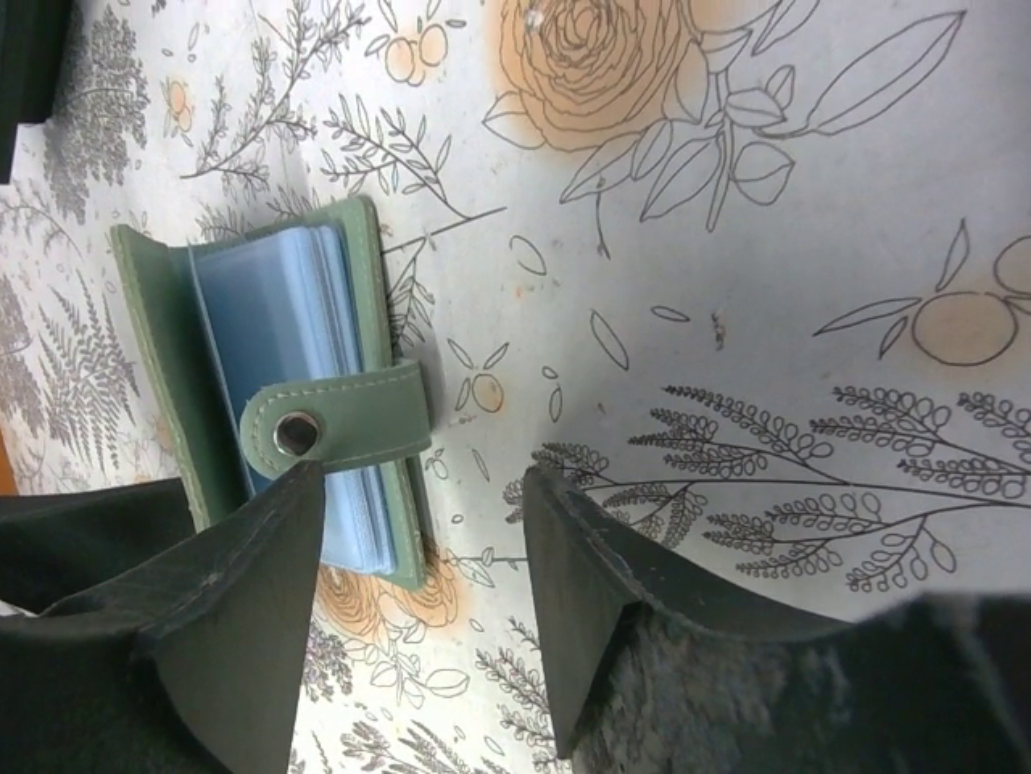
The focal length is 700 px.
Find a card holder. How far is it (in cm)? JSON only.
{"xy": [366, 410], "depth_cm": 16.2}
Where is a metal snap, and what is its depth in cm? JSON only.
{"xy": [293, 431], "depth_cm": 15.7}
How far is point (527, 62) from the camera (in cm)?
13.2
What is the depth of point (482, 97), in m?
0.141
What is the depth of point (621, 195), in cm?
12.5
